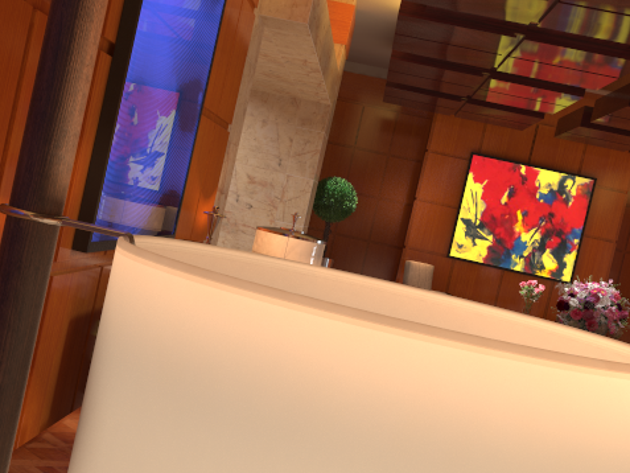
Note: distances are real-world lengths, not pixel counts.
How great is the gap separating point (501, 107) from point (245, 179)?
3.86 meters

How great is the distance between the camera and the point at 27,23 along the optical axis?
10.3ft

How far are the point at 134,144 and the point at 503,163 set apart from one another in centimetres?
1501

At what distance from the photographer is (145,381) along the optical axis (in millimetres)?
537

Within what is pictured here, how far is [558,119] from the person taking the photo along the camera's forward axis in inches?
755

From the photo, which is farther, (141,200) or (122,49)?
(141,200)

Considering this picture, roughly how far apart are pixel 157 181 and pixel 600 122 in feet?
35.6

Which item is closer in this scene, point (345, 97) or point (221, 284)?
point (221, 284)

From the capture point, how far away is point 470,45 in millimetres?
11366

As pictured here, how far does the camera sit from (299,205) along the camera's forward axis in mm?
14641

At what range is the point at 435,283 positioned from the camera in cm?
1929

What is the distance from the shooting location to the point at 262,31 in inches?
349

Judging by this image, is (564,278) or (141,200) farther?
(564,278)

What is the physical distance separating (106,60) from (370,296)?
11.3 feet

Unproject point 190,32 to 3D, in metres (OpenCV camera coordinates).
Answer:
(-0.57, -0.93, 5.33)

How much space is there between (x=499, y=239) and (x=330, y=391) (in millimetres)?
18917

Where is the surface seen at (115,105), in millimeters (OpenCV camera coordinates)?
(-717, -473, 4166)

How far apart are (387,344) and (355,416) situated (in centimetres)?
3

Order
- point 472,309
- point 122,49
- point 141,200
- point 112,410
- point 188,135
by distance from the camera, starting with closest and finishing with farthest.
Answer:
point 112,410 < point 472,309 < point 122,49 < point 141,200 < point 188,135

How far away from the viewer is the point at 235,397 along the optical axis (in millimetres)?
506

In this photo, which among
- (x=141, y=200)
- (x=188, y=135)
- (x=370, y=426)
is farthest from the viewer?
(x=188, y=135)

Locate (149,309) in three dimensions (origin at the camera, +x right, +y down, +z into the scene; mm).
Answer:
(-77, 34, 543)

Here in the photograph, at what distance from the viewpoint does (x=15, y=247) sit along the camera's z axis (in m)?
0.62
